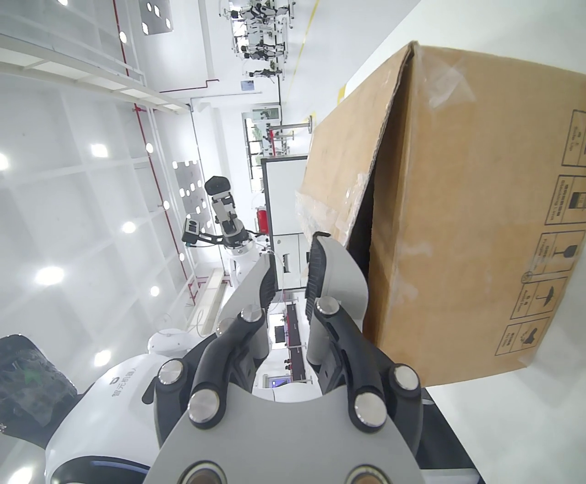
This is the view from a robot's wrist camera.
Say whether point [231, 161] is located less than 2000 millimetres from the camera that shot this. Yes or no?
No.

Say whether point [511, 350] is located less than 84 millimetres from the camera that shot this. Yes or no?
No.

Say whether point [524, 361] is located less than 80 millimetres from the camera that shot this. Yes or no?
No.

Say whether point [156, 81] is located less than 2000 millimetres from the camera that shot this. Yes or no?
No.

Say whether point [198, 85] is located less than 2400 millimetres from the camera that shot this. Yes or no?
No.

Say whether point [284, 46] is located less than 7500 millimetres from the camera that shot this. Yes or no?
Yes.

